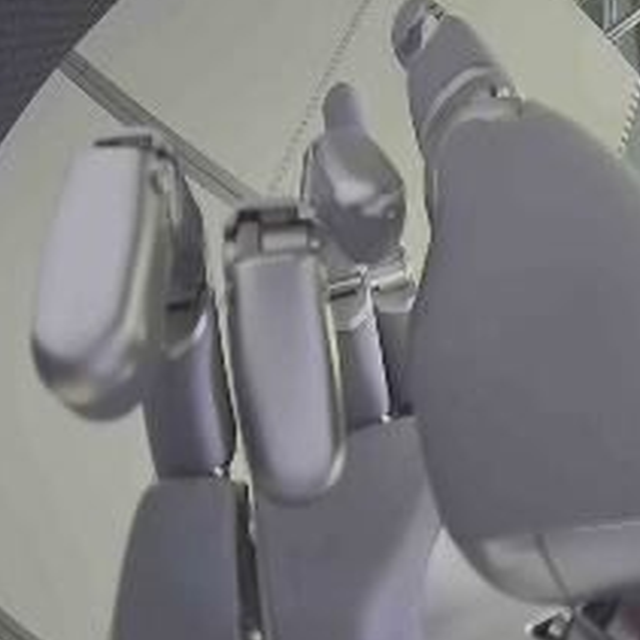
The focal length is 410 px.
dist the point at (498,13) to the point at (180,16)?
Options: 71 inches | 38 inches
38 inches
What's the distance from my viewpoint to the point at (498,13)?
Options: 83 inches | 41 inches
41 inches
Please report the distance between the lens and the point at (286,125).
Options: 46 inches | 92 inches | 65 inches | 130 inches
46 inches
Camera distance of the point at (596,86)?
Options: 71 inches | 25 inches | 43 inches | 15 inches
43 inches
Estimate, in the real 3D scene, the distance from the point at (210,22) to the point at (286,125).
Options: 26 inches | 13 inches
13 inches
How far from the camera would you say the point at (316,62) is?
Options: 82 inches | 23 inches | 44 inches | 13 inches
44 inches
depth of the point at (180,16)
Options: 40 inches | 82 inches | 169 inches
40 inches
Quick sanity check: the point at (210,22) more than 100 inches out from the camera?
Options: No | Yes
No
